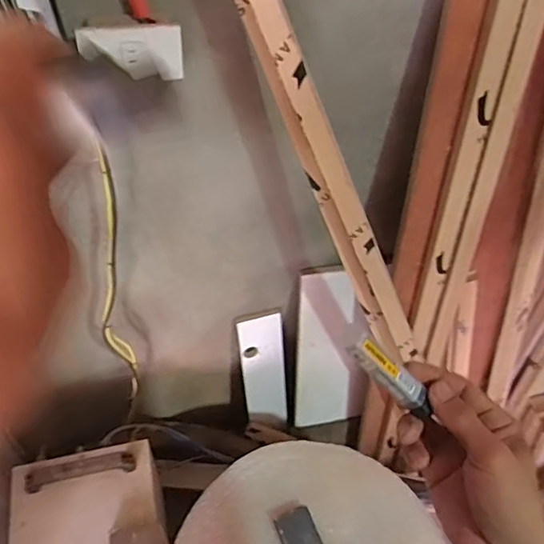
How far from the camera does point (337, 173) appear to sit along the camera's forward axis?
2.485 feet

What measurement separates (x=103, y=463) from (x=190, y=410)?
1.360 ft

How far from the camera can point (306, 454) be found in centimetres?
107.1

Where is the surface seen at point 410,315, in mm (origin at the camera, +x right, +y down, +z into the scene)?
(284, 90, 1100)

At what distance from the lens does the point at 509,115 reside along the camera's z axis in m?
0.84

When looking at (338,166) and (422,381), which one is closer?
(422,381)

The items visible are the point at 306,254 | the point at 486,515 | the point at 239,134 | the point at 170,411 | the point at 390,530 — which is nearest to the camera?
the point at 486,515

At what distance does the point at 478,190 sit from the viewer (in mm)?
934

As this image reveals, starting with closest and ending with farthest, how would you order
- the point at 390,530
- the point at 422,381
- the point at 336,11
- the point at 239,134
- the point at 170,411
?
the point at 422,381, the point at 336,11, the point at 239,134, the point at 390,530, the point at 170,411

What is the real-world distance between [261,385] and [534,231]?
2.377 feet

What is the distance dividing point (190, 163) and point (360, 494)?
0.69 m

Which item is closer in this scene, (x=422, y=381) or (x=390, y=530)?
(x=422, y=381)

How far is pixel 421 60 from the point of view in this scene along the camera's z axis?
0.81 metres

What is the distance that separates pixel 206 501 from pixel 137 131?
68.3cm

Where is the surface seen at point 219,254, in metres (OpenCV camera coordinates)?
(-0.098, -0.032, 1.004)

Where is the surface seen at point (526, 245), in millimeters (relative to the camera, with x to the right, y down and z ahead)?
(479, -51, 1009)

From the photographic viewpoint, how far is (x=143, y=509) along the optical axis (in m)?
1.02

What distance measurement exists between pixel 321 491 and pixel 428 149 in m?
0.66

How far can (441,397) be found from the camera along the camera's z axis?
1.332 ft

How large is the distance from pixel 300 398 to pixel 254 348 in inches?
8.55

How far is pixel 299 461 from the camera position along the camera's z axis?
1062 mm

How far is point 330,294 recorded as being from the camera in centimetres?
117.9
